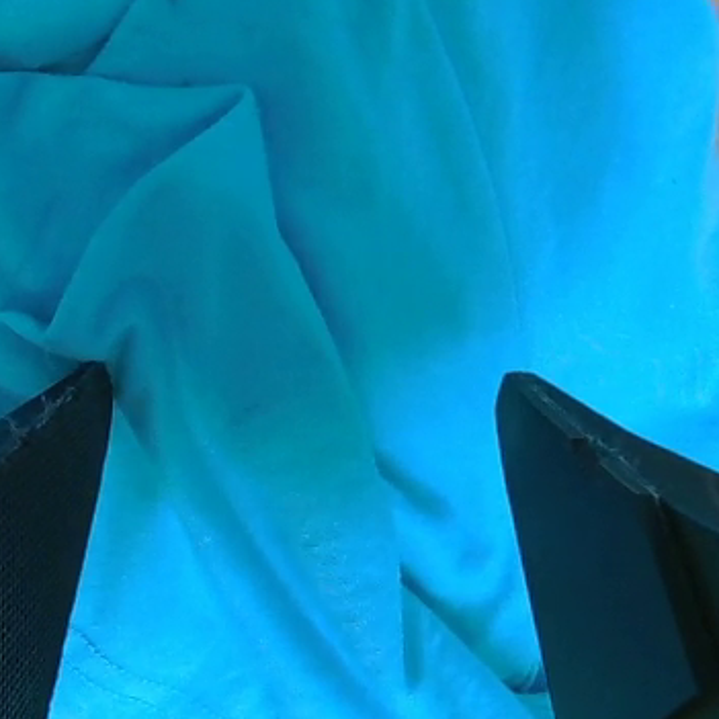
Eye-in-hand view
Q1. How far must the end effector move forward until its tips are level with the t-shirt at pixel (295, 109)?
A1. about 34 millimetres

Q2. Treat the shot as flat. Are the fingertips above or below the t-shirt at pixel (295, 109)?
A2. below

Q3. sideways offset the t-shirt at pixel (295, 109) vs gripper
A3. left by 2 millimetres

